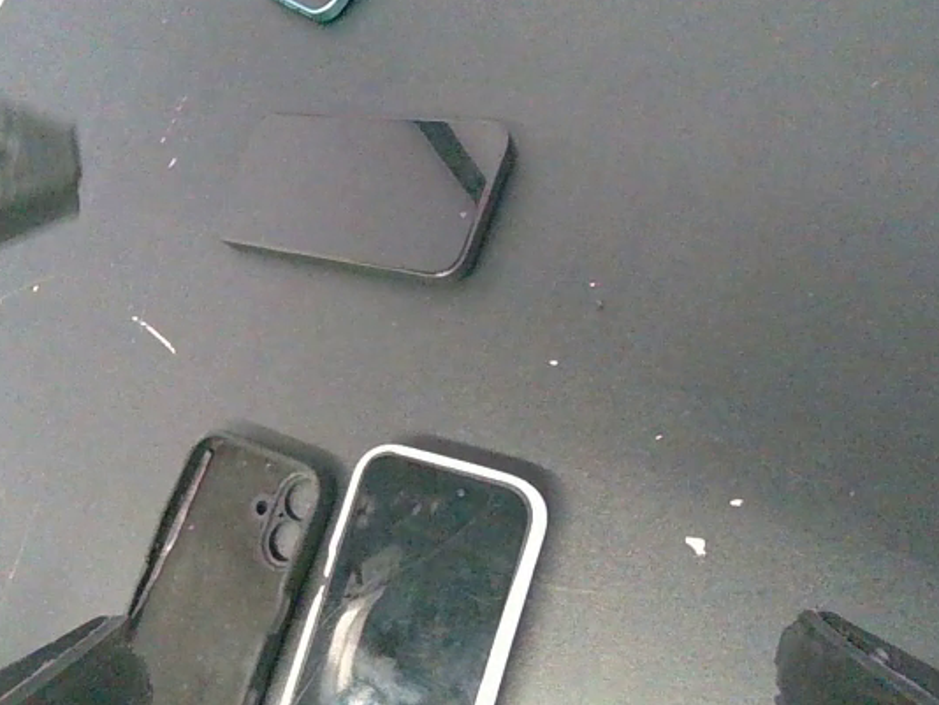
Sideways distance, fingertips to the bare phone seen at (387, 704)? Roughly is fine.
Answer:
left: 2 cm
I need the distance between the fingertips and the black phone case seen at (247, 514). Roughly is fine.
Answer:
22 cm
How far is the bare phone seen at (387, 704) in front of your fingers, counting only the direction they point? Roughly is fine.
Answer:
10 cm
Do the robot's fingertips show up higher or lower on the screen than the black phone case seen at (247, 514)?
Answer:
lower
